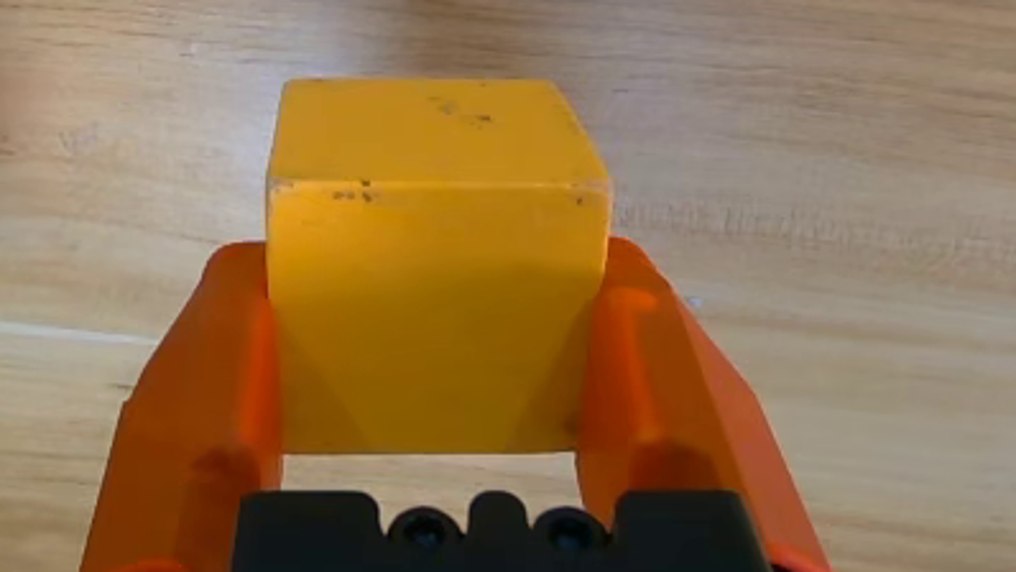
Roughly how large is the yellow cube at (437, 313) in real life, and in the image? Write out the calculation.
Physical size: about 5.2 cm
Opposite edges: (437, 80), (437, 450)
Size in pixels = 450 - 80 = 370 px
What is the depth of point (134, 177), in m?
0.247
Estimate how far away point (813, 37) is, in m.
0.223
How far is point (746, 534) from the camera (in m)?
0.079
